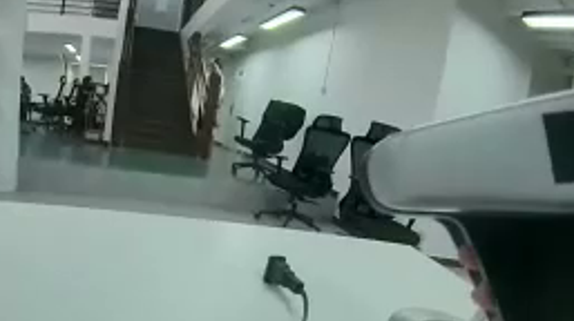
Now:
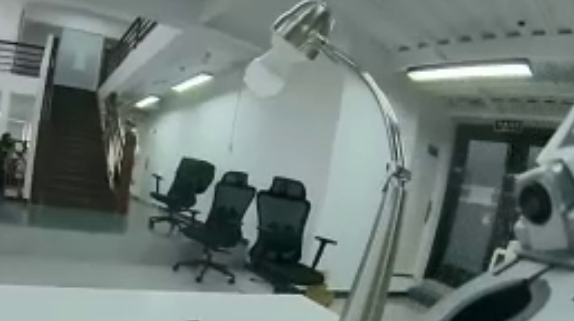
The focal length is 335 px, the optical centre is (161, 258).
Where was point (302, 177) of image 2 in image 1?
[402, 123]
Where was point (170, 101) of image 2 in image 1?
[258, 40]
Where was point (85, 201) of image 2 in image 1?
[167, 145]
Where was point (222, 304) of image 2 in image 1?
[308, 247]
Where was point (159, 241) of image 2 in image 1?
[242, 188]
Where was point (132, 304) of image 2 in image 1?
[199, 232]
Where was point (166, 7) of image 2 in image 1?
out of view
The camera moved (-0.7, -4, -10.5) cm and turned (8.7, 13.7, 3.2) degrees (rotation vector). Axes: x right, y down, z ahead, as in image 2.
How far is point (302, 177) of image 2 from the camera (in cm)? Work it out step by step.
Match in image 1: (402, 123)
Lens distortion: too large to triangulate
Estimated depth ≈ 335.6 cm
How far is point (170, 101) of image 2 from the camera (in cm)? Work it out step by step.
Match in image 1: (258, 40)
Lens distortion: too large to triangulate
Estimated depth ≈ 574.9 cm
